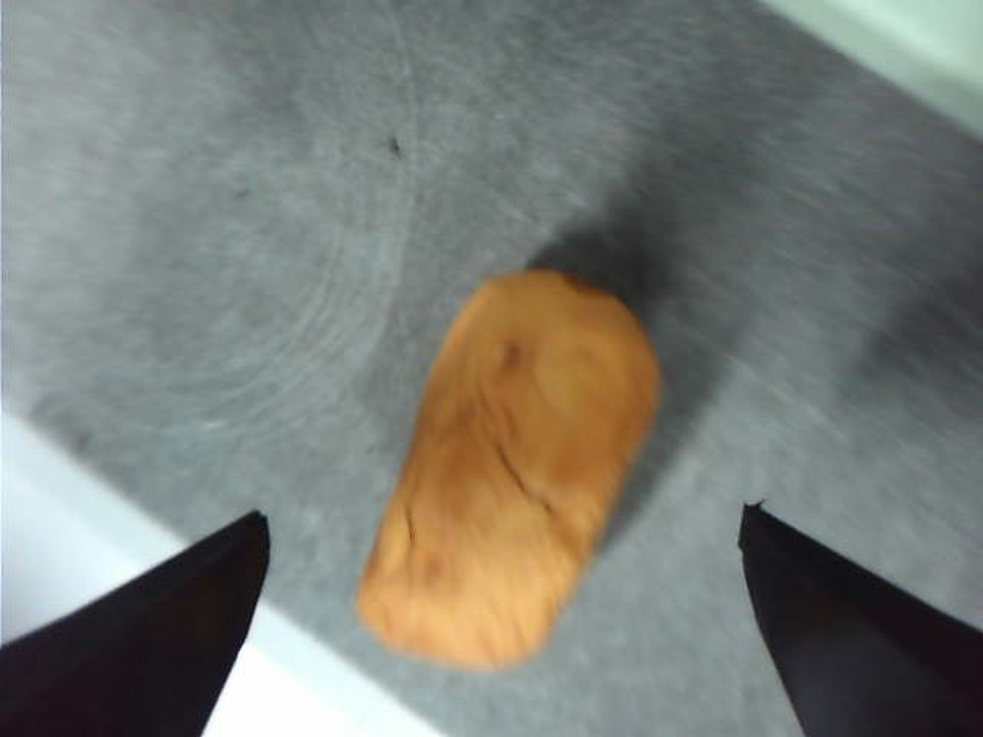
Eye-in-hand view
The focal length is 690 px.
Input: I need the offset from my fingertips to the orange-brown potato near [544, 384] along my own left/right, up/down and forward/back axes.
Output: 7 mm to the right, 21 mm up, 19 mm forward
